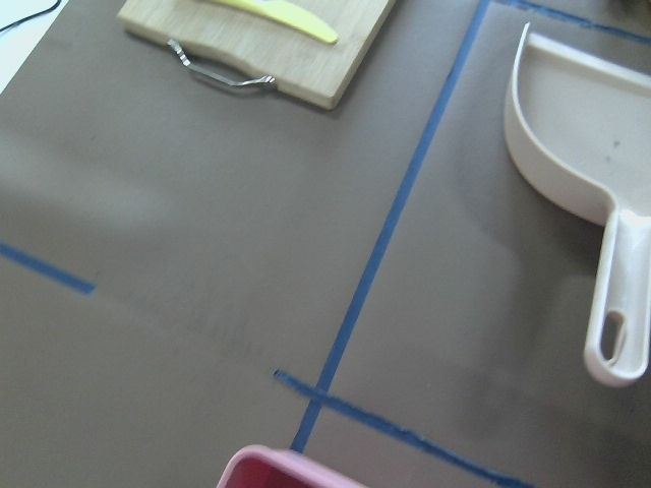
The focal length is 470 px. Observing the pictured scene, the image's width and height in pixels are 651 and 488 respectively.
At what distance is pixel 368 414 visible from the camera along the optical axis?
1.141 ft

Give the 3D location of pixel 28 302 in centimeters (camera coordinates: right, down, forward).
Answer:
(-24.6, 4.6, 39.1)

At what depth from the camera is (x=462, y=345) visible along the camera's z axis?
359 millimetres

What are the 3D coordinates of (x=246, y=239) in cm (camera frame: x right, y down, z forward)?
(-6.7, -0.6, 39.8)

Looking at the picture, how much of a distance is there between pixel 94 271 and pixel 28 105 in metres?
0.191

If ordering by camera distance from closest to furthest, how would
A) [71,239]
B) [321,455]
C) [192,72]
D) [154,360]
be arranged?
1. [321,455]
2. [154,360]
3. [71,239]
4. [192,72]

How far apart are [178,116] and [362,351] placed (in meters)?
0.271

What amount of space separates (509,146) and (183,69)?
310mm

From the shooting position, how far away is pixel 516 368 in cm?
35.2

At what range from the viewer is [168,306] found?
38.3cm

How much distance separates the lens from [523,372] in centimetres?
35.1

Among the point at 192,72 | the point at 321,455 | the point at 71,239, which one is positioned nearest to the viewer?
the point at 321,455

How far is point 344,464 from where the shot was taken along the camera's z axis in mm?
338

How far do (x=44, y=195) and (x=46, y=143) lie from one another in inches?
2.12

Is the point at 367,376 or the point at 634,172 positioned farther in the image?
the point at 634,172

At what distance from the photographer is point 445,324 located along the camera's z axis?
36.5 centimetres

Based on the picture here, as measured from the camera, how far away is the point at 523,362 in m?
0.353

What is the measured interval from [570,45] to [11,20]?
0.560 meters

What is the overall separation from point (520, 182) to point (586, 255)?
0.257ft

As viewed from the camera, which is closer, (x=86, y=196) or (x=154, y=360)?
(x=154, y=360)

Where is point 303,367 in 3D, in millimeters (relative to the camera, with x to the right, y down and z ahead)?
(-17, 92, 361)

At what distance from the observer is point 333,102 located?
16.77 inches

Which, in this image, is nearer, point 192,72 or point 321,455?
point 321,455
